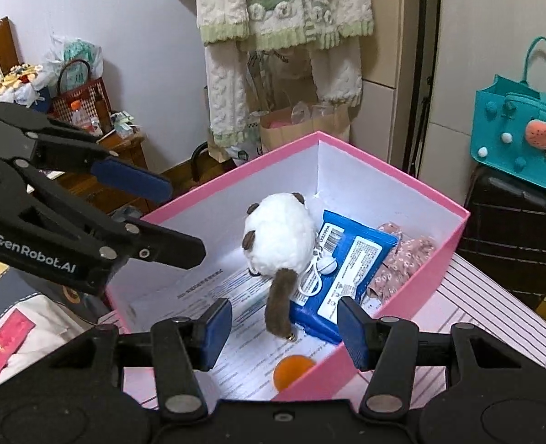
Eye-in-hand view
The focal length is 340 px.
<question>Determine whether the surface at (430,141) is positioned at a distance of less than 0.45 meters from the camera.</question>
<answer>No.</answer>
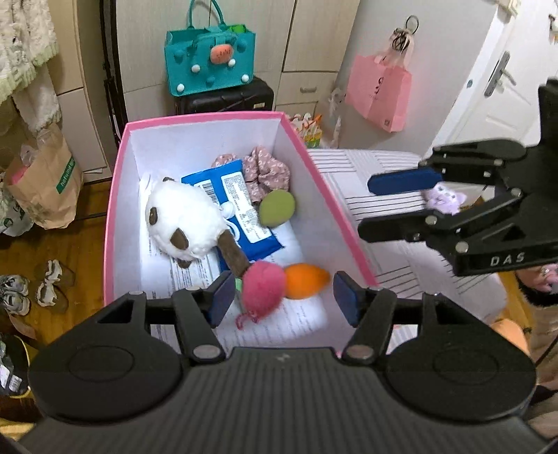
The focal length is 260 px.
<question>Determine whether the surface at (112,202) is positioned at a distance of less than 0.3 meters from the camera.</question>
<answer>Yes.</answer>
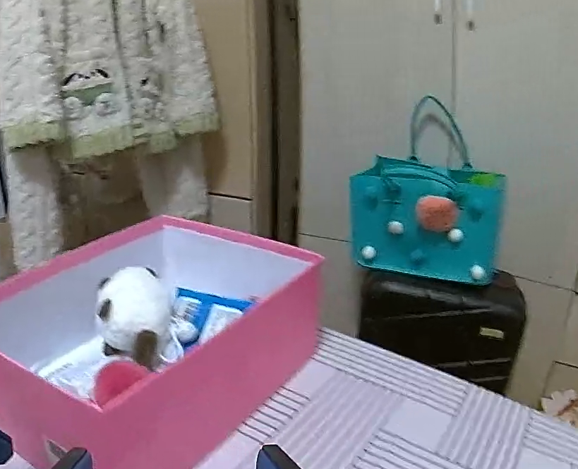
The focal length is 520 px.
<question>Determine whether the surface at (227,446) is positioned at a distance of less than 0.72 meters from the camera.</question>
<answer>Yes.</answer>
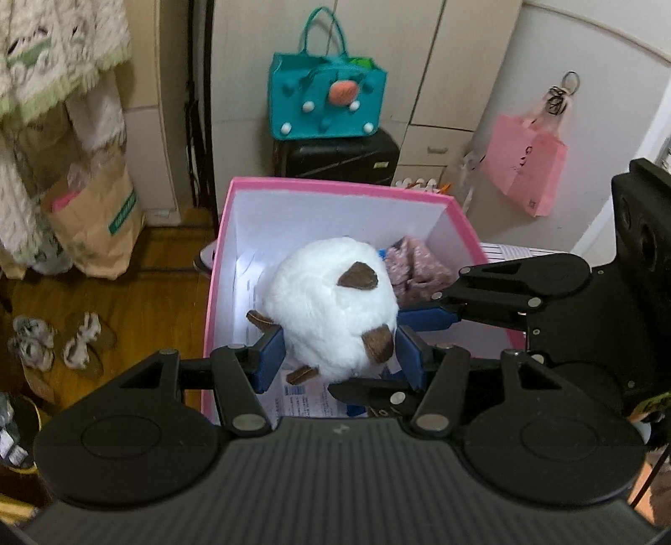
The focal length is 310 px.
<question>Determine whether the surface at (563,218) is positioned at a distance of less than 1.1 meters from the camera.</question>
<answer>Yes.</answer>
